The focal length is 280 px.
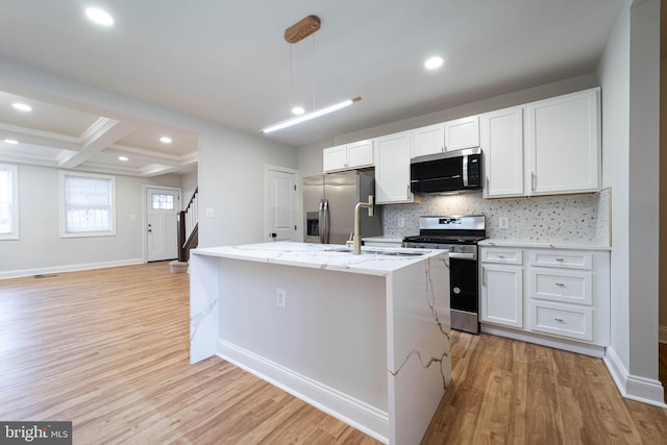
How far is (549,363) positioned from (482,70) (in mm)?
2573

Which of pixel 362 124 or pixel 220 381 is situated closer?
pixel 220 381

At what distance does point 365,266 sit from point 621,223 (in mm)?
1906

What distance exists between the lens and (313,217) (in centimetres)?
422

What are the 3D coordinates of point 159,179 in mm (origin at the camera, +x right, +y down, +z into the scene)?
(-4796, -1181, 7852)

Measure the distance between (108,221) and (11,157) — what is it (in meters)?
2.09

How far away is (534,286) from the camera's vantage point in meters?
2.55

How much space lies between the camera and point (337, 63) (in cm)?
251

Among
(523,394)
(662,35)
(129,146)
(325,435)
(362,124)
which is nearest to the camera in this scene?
(325,435)

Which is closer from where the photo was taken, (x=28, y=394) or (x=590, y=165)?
(x=28, y=394)

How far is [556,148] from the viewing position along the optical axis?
2.60 m

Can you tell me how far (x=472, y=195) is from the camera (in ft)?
11.1

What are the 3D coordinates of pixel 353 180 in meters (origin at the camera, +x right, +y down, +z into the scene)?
(0.27, -0.55, 3.74)

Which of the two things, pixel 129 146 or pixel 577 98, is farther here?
pixel 129 146

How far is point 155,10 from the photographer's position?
1872 mm

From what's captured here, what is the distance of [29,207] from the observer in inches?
231

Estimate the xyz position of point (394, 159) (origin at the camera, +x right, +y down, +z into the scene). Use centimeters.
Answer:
(78, -80, 364)

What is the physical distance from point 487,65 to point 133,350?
403cm

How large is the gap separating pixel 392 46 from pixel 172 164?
227 inches

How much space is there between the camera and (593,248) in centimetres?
225

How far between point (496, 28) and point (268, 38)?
168cm

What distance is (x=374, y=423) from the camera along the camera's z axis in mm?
1521

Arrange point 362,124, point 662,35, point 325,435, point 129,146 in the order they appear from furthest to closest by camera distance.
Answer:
1. point 129,146
2. point 362,124
3. point 662,35
4. point 325,435
